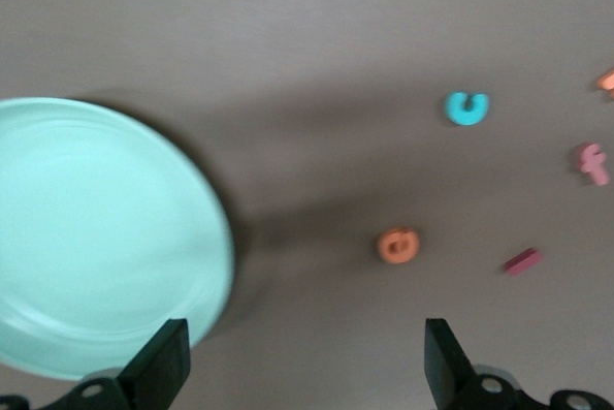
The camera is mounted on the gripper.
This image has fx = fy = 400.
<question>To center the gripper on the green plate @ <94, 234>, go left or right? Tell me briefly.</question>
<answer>The green plate @ <94, 234> is positioned to the gripper's left.</answer>
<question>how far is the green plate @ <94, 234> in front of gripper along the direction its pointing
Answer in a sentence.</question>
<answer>The forward offset of the green plate @ <94, 234> from the gripper's fingertips along the gripper's pointing direction is 10.6 cm.</answer>
